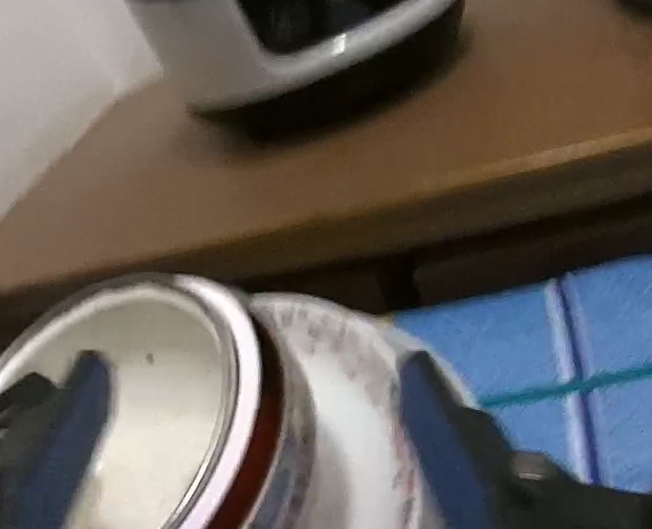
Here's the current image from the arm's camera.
Operator: Is point (192, 247) out past 0.46 meters from the camera? Return a boolean.
Robot: False
Operator: Which is the more distant of point (585, 275) and point (630, 524)?
Robot: Point (585, 275) is the farther one.
Operator: How far is point (294, 54) located from point (630, 524)?
Robot: Straight line: 0.250 meters.
Operator: Point (492, 314) closer than point (364, 110)? Return a boolean.
Robot: True
Operator: I'd like the distance from the camera to point (270, 392).
Robot: 0.114 meters or so.
Operator: Say the depth of point (294, 54).
Robot: I'd say 0.258 meters.
